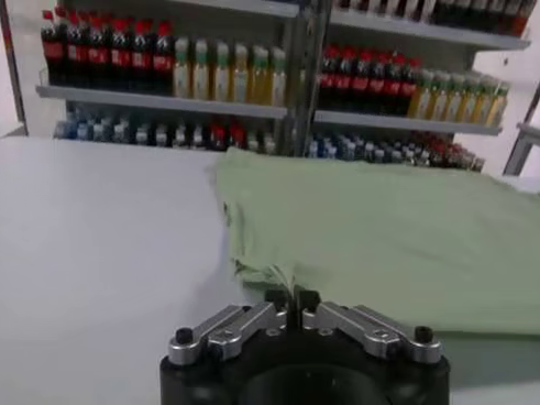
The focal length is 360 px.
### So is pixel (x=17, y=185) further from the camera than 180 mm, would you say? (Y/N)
Y

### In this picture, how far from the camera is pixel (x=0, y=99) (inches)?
73.5 in

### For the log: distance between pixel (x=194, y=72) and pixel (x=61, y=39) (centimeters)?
44.5 cm

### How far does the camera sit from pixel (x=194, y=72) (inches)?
51.8 in

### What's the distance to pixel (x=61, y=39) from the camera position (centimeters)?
121.4 cm

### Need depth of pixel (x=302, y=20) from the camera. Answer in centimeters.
128.1 cm

